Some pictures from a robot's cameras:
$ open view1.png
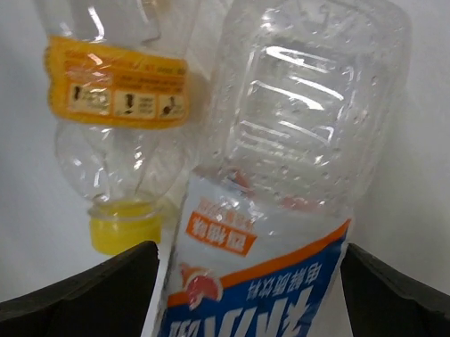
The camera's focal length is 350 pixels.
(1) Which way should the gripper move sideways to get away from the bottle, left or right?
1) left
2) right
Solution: 1
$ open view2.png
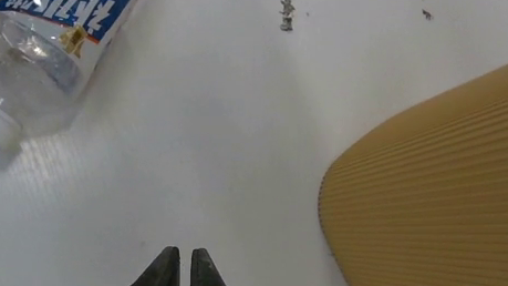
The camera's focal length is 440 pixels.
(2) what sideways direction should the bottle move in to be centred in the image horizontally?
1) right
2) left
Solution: 1
